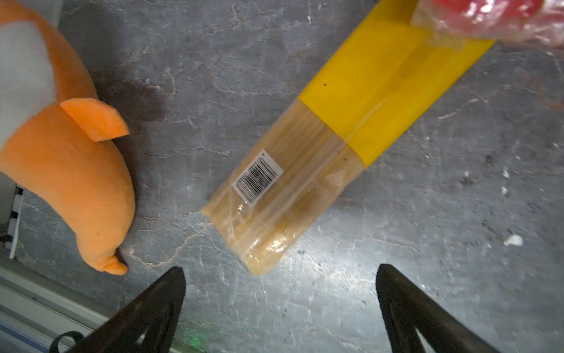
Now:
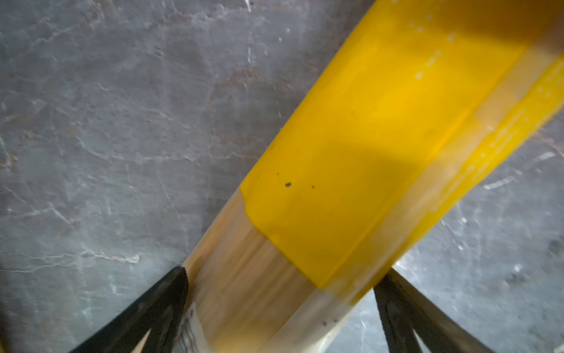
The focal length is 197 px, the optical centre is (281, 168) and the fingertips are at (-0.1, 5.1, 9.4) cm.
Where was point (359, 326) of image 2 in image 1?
[362, 211]
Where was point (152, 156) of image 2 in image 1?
[249, 92]
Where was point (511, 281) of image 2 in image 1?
[463, 183]
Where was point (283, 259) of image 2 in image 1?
[318, 119]
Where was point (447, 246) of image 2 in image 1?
[418, 155]
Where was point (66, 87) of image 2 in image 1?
[214, 56]
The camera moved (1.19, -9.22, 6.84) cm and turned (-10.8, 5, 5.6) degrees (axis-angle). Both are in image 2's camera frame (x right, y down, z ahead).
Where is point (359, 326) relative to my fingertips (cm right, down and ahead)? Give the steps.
In image 1: (362, 211)
Lens distortion: small
Without the rotation = (362, 211) rotated by (10.8, -5, -5.6) degrees = (343, 166)
Disparity in y = 166 - 326 = -160 px
Pixels from centre = 166 - 168 = -2 px
Depth = (focal length * move down - pixels from centre * move ahead) / disparity = (197 * (-9.22) - (-2) * 6.84) / (-160) = (-1816.34 - (-13.68)) / (-160) = -1802.66 / (-160) = 11.3 cm
Right of the camera: about 4.5 cm
Down from the camera: about 8.5 cm
From the fingertips = (right, down, depth) - fingertips = (4.5, 8.5, 11.3) - (-0.1, 5.1, 9.4) = (4.6, 3.4, 1.9) cm
Would closing now pinch that exact spot? no
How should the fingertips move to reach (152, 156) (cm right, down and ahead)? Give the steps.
In image 1: (249, 92)
Lens distortion: small, but non-square pixels can throw off triangulation
Depth: about 10.1 cm
Right of the camera = (x - centre x) * depth / focal length = (152 - 281) * 10.1 / 197 = -6.6 cm
Down from the camera = (y - centre y) * depth / focal length = (156 - 168) * 10.1 / 197 = -0.6 cm
From the fingertips = (right, down, depth) - fingertips = (-6.6, -0.6, 10.1) - (-0.1, 5.1, 9.4) = (-6.5, -5.7, 0.7) cm
Would closing now pinch that exact spot? no
